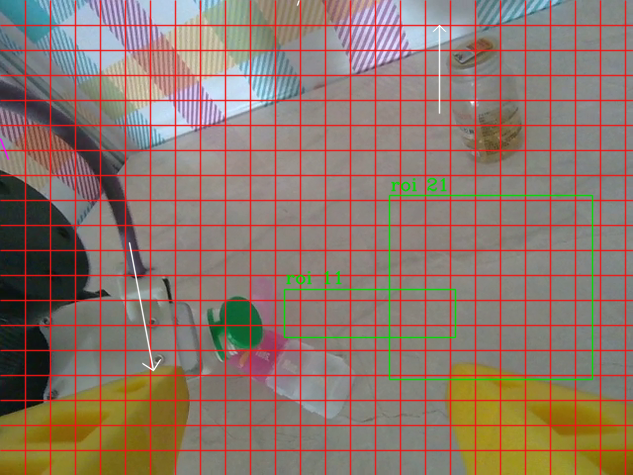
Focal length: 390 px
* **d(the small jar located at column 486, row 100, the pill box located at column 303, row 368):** 251 millimeters.
